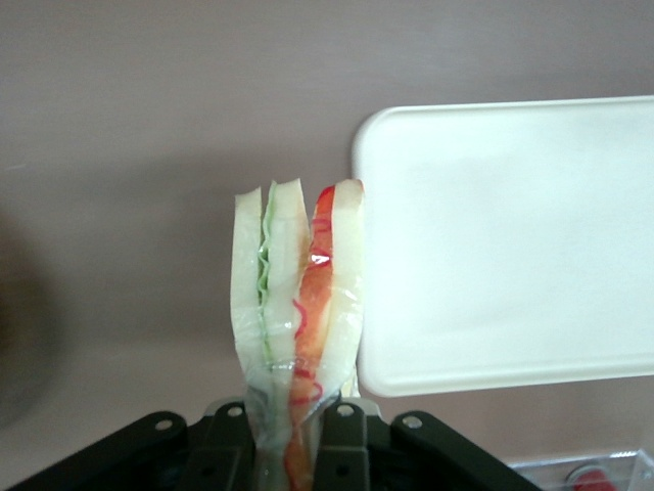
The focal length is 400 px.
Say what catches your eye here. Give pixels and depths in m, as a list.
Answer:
- sandwich (296,317): 0.136 m

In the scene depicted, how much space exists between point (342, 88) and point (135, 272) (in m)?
0.232

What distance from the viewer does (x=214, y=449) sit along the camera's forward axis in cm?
9.3

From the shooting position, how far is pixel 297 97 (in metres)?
0.302

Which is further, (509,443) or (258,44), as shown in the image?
(509,443)

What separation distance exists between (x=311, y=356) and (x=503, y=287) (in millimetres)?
290

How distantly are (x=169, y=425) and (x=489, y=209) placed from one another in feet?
1.004

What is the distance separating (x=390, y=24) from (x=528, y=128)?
138mm

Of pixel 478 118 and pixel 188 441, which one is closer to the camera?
pixel 188 441

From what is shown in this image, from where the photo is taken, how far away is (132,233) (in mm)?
330

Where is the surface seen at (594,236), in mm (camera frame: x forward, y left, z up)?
(355, -239, 13)

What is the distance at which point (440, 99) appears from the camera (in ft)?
1.013

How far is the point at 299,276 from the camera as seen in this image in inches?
5.74

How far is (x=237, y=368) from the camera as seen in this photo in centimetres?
38.2

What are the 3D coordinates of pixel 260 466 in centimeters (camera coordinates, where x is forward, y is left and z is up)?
(11.4, 2.0, -6.2)

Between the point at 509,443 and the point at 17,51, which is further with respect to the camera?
the point at 509,443

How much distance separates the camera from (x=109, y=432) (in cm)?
39.9

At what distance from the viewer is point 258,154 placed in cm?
31.5
